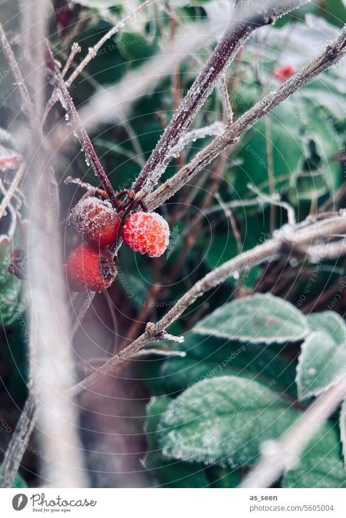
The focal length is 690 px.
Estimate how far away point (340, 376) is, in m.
0.174
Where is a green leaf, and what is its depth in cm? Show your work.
Position in the image: (223, 422)
Opposite edges: (158, 434), (296, 410)
Apparent span = sqrt((296 - 158)^2 + (434 - 410)^2) = 140 px
Physical span: about 3.4 cm
Depth = focal length * physical span / apparent span = 690 * 3.4 / 140 = 16.8 cm
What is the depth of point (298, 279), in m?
0.187
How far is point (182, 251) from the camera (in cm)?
17.9
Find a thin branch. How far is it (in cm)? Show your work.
Position in the image: (79, 127)
Opposite edges: (46, 44), (115, 206)
Apparent span = sqrt((115 - 46)^2 + (206 - 44)^2) = 176 px
Physical span: about 3.8 cm
Depth = focal length * physical span / apparent span = 690 * 3.8 / 176 = 14.9 cm
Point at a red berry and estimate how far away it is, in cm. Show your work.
Position in the image: (90, 268)
Opposite edges: (66, 268), (116, 269)
Apparent span = sqrt((116 - 66)^2 + (269 - 268)^2) = 50 px
Physical span: about 1.1 cm
Depth = focal length * physical span / apparent span = 690 * 1.1 / 50 = 15.2 cm
